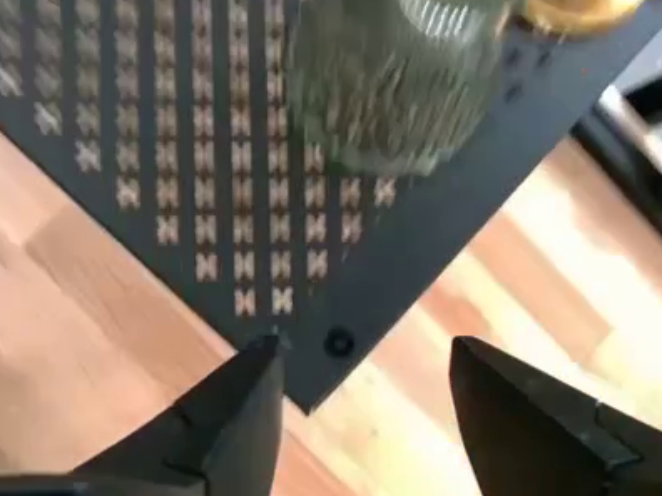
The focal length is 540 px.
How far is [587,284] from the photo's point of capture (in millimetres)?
332

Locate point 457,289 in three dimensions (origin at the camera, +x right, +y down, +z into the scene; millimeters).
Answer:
(74, 25, 320)

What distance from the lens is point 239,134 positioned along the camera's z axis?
6.68 inches

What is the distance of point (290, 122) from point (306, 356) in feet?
0.24

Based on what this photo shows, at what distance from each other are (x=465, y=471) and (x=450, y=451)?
0.050 ft

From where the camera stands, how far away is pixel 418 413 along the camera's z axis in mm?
312

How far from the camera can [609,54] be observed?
0.624 ft

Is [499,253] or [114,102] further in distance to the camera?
[499,253]

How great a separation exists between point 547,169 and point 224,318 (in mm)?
244

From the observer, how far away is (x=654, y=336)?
0.34 m

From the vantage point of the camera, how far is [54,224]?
0.29 metres

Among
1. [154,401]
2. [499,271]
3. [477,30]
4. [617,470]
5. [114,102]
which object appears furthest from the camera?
[499,271]

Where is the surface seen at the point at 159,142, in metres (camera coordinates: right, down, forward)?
(-0.052, -0.032, 0.166)

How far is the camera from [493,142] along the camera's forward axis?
0.18m

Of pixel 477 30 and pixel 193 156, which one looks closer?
pixel 477 30

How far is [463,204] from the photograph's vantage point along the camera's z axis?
179 millimetres

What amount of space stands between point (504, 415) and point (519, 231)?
26.4 cm

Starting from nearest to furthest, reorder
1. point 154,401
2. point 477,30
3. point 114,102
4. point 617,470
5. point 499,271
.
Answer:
1. point 617,470
2. point 477,30
3. point 114,102
4. point 154,401
5. point 499,271

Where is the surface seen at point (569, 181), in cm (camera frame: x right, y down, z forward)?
(14.6, -4.1, 33.4)

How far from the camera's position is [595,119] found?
1.052 feet

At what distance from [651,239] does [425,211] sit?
23.5 cm

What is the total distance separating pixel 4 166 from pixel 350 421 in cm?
23.5

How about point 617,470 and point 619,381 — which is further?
point 619,381
